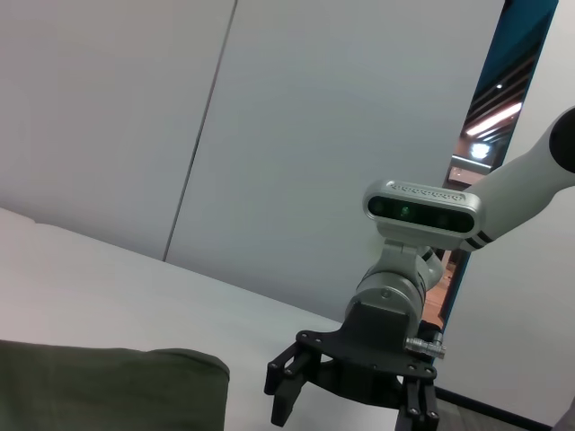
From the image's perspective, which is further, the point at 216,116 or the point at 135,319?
the point at 216,116

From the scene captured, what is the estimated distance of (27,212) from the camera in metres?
0.90

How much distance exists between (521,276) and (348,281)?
1812mm

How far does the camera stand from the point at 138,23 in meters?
0.84

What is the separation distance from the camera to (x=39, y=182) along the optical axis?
2.932ft

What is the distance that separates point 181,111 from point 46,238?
0.27m

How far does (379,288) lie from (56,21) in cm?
72.6

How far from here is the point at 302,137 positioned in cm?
83.6

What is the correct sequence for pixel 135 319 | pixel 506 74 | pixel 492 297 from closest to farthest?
pixel 135 319 → pixel 492 297 → pixel 506 74

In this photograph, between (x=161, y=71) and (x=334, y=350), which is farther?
(x=161, y=71)

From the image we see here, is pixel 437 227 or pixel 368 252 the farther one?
pixel 368 252

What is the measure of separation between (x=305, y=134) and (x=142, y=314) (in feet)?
1.25

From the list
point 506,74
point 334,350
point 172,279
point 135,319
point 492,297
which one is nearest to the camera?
point 334,350

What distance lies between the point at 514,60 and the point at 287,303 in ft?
8.50

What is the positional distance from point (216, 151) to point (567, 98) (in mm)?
2059

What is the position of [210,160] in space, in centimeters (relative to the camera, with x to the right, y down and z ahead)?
(-11.1, -9.2, 85.7)

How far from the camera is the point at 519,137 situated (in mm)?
2425

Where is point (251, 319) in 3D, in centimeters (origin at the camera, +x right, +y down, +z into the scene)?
(-3.9, 13.0, 70.8)

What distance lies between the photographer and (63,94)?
0.87m

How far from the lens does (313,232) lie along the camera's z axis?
850 mm

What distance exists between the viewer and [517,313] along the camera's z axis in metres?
2.42

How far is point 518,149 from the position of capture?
7.964 ft

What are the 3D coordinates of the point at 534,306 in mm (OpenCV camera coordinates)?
(1096, 381, 2399)
